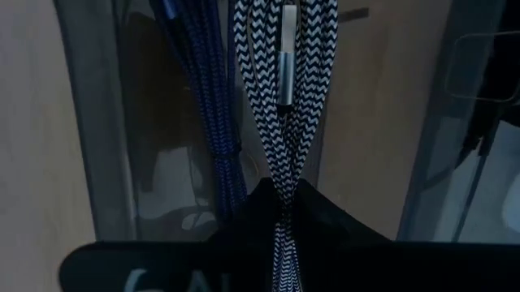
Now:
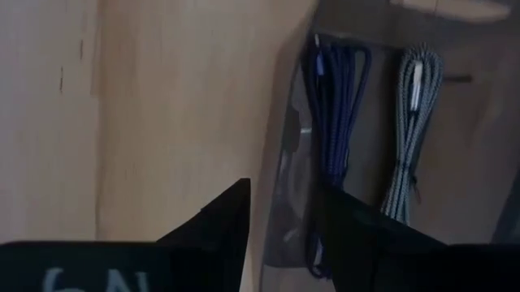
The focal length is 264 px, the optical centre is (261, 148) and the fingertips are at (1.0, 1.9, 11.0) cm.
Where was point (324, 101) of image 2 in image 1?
[187, 54]
